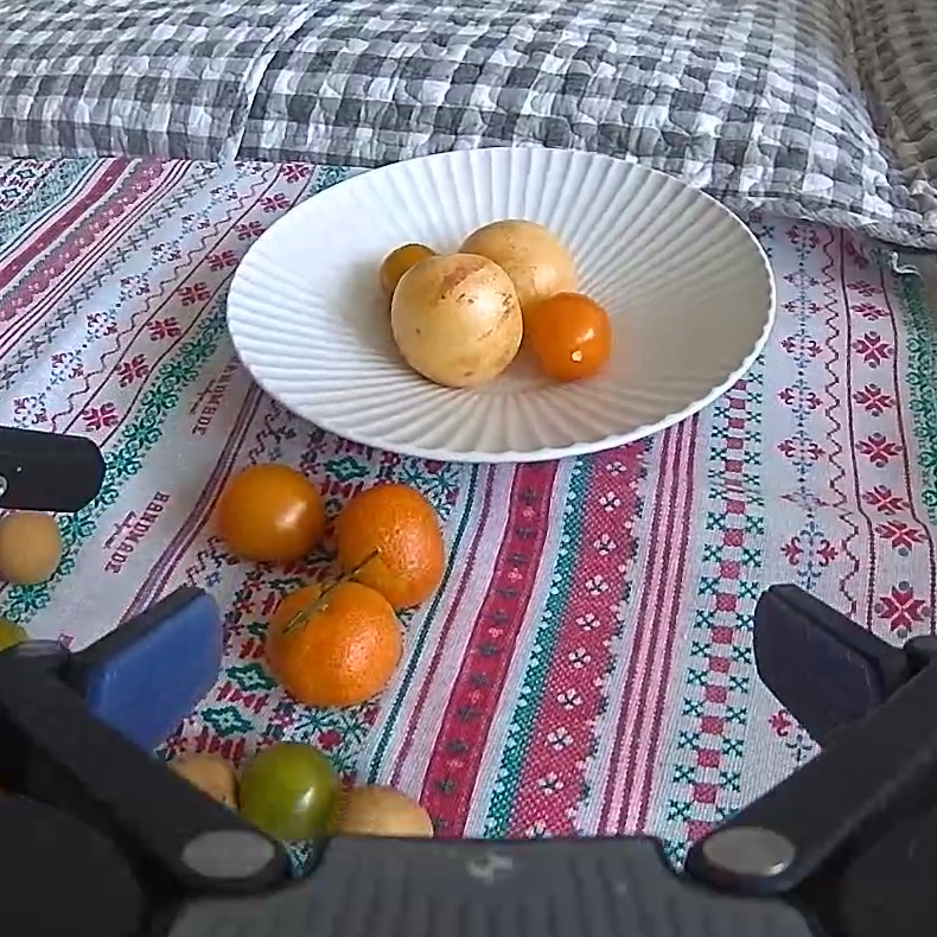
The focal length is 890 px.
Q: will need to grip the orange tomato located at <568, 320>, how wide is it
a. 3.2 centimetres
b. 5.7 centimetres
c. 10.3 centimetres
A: a
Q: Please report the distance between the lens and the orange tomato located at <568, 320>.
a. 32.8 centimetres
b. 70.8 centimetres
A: a
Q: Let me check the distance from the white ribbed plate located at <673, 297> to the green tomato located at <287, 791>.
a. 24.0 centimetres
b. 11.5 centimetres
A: a
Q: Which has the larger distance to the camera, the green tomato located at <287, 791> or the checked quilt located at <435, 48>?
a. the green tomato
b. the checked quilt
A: b
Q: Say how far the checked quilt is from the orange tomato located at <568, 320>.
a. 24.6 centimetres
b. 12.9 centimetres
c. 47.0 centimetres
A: a
